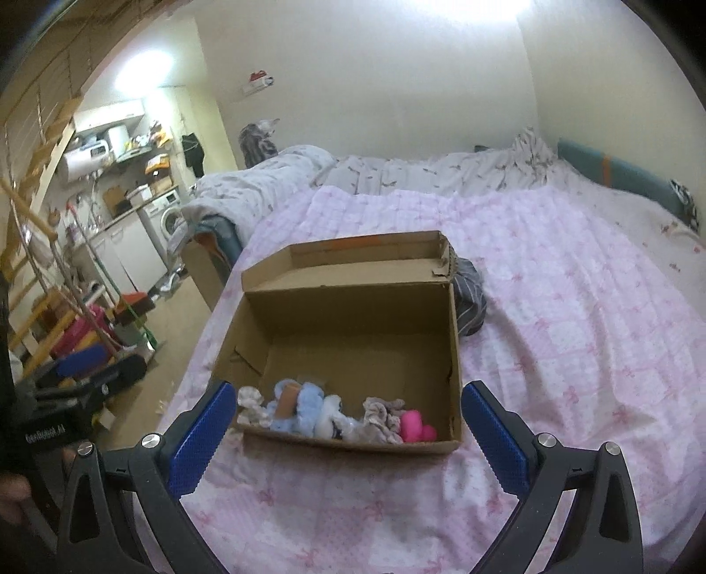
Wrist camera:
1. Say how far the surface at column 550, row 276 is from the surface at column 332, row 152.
~59.7 in
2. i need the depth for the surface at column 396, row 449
~9.1 in
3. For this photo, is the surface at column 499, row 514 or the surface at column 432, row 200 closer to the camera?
The surface at column 499, row 514
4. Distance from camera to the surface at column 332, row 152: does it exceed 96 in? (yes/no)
No
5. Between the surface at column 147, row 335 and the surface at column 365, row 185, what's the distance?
~62.5 in
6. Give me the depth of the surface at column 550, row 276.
~16.7 in
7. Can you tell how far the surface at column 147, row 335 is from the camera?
~55.3 in
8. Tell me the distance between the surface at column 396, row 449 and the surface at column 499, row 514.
~5.3 in
